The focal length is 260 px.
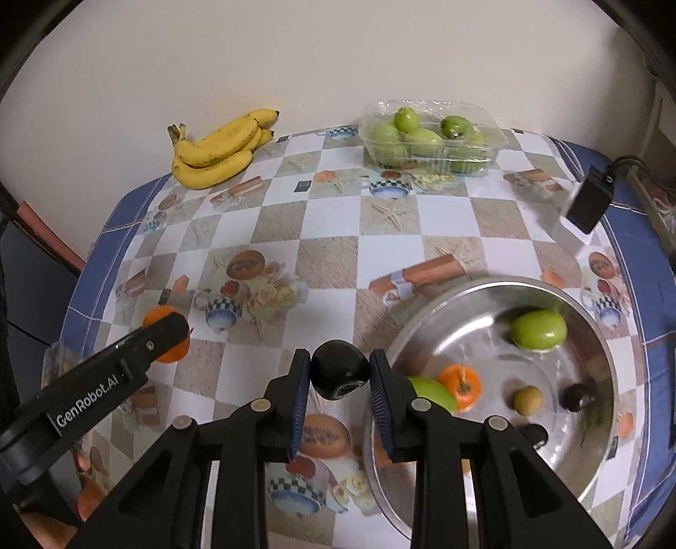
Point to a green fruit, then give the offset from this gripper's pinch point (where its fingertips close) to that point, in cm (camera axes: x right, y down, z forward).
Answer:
(538, 329), offset (16.1, -0.5, 3.1)

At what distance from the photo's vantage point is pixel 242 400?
0.714ft

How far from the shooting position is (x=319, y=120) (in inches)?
15.28

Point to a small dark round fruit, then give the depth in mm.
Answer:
(341, 373), 109 mm

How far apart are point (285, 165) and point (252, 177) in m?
0.058

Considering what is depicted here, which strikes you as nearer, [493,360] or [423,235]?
[493,360]

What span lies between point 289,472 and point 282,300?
0.541ft

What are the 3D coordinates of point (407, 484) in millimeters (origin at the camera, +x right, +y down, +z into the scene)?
(54, 149, 153)

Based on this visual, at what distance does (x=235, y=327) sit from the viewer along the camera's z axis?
0.837ft

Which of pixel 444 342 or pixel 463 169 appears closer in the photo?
pixel 444 342

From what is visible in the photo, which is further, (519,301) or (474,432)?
(519,301)

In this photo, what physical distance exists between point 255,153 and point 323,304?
0.341m

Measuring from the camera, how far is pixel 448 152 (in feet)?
0.847

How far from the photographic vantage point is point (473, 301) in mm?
191

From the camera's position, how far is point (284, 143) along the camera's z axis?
40.4cm

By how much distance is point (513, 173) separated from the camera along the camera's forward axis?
0.891 feet

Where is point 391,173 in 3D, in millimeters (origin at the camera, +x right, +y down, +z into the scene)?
(71, -152, 307)

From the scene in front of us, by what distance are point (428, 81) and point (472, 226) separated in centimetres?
26.6

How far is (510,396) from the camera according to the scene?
0.169 m

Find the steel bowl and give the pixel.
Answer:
(600, 338)

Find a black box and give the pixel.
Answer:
[589,207]

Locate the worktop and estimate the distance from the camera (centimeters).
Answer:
[443, 220], 25.9 centimeters
